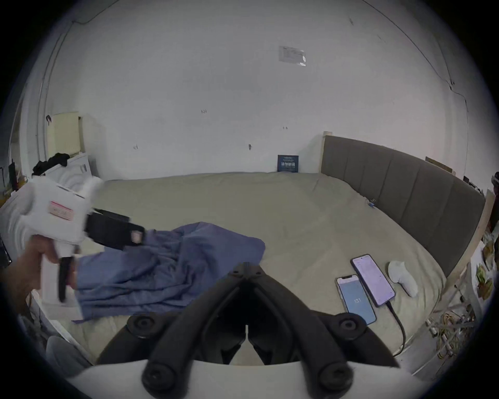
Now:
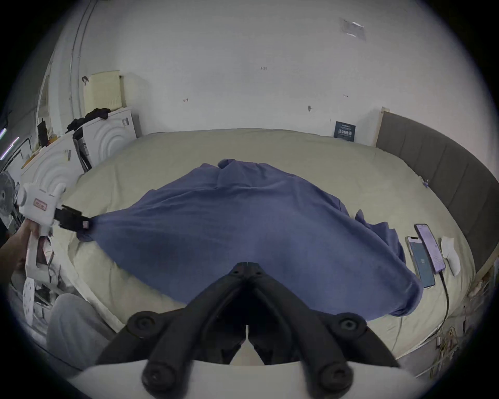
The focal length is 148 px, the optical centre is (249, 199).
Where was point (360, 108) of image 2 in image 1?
[302, 138]
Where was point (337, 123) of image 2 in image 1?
[280, 156]
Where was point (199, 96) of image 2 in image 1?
[147, 143]
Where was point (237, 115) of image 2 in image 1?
[183, 160]
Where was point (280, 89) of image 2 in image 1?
[220, 131]
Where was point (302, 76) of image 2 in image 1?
[241, 115]
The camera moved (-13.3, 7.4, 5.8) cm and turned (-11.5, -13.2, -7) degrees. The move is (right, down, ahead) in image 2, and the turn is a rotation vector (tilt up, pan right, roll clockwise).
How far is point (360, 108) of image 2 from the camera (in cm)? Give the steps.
Same point in image 1: (302, 138)
Lens distortion: too large to triangulate
Depth by eye ~ 77.3 cm
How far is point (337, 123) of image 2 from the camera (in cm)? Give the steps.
Same point in image 1: (280, 156)
Lens distortion: too large to triangulate
Depth by eye ~ 89.4 cm
